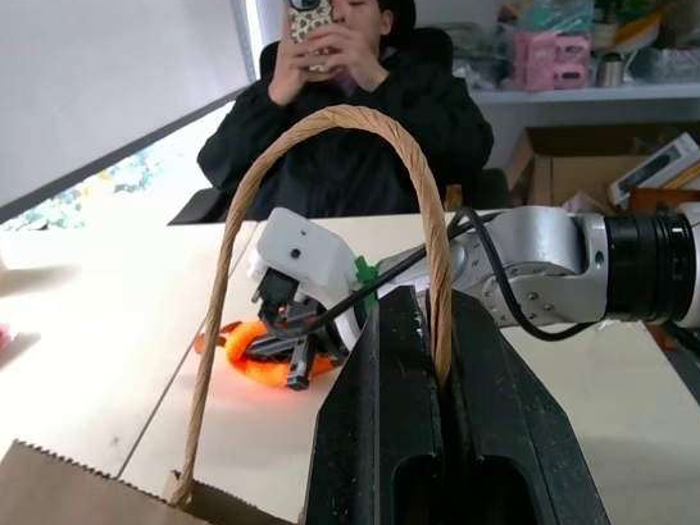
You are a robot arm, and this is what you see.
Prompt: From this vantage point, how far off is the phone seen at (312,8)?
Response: roughly 34.2 in

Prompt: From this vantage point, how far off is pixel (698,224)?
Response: roughly 9.9 in

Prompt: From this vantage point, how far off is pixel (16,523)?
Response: roughly 5.4 in

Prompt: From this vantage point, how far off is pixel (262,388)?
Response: roughly 15.9 in

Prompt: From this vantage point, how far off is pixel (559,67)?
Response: roughly 53.6 in

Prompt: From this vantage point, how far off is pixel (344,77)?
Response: roughly 41.7 in

